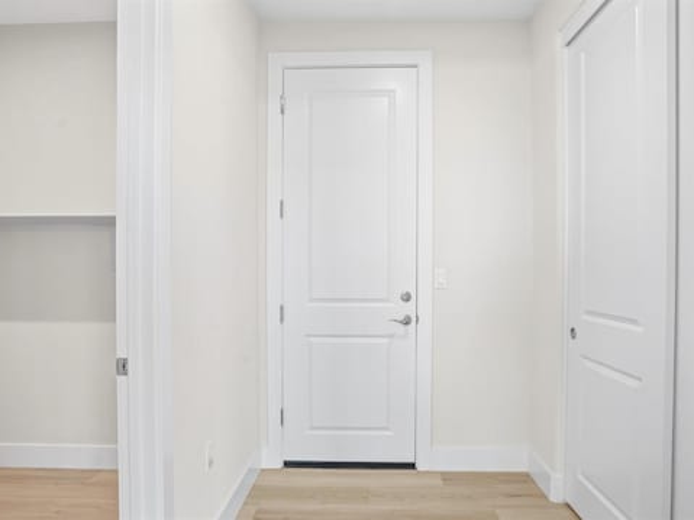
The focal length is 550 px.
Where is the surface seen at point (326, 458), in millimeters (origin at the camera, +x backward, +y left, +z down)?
(-3197, 117, 1154)

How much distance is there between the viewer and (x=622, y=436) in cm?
214

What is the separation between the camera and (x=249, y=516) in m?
2.59

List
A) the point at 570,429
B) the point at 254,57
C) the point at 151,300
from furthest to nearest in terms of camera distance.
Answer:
the point at 254,57
the point at 570,429
the point at 151,300

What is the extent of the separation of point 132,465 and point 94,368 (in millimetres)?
1695

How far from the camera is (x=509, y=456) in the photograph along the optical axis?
3.14 m

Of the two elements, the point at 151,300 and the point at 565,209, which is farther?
the point at 565,209

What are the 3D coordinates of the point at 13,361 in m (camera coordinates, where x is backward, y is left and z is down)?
(-3.23, 1.93, 0.59)

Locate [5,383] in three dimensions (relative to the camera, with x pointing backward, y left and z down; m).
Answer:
(-3.24, 1.98, 0.72)

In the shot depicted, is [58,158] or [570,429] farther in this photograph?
[58,158]

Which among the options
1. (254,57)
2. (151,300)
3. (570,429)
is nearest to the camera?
(151,300)

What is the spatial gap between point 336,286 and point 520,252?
42.7 inches

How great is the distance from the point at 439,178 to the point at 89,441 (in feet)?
8.31

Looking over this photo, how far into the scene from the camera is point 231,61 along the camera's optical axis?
262cm

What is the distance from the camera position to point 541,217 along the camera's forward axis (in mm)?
2957

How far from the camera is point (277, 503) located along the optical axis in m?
2.72

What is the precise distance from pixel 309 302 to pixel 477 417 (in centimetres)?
118

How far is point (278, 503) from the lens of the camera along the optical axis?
2.72 metres

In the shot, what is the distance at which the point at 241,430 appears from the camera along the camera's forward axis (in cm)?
280

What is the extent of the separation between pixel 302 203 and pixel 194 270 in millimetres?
1194

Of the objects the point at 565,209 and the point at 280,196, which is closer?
the point at 565,209

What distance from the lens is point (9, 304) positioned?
324 cm

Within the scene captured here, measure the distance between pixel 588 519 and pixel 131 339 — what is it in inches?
83.2
